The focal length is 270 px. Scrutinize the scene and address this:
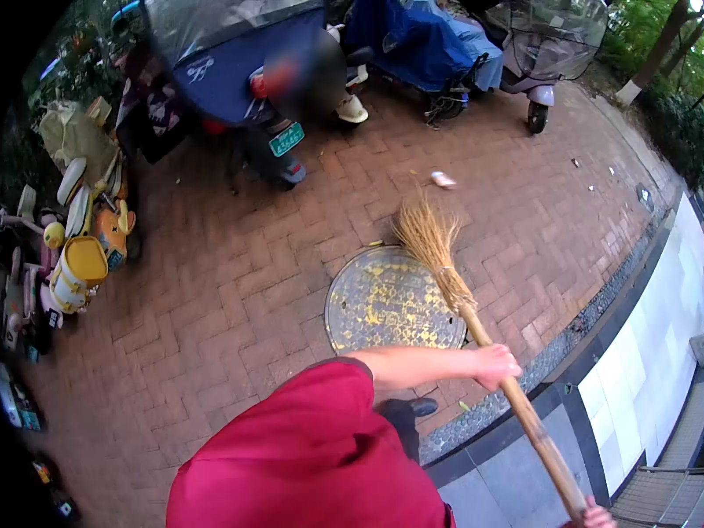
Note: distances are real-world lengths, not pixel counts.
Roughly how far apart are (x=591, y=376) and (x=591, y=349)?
189 mm

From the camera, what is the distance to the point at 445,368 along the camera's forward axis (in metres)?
0.389

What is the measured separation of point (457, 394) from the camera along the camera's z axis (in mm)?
1144

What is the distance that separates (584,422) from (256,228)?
2.230 m

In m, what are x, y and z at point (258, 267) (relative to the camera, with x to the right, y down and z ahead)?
(-0.483, 0.020, 1.345)

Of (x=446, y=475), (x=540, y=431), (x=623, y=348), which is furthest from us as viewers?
(x=623, y=348)

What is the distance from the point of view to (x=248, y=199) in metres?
1.418

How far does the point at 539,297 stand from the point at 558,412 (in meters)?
0.716

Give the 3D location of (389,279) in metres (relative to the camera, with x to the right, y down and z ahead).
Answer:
(0.184, 0.079, 1.341)

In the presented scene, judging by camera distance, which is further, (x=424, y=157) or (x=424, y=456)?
(x=424, y=157)

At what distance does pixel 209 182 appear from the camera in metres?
1.437

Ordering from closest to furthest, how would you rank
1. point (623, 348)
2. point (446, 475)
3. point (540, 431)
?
1. point (540, 431)
2. point (446, 475)
3. point (623, 348)

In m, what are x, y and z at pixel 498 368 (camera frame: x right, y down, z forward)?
(0.250, 0.186, 0.400)

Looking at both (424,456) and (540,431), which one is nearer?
(540,431)

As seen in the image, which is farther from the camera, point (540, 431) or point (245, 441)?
point (540, 431)

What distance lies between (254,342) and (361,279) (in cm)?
61.8

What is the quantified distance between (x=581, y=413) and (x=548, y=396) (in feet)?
1.034

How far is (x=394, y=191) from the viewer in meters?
1.511

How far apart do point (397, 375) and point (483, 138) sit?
1925 mm

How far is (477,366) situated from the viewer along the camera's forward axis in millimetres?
408

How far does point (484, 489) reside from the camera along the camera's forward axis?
35.33 inches

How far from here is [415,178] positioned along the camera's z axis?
1.521 meters

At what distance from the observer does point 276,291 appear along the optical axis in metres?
1.297
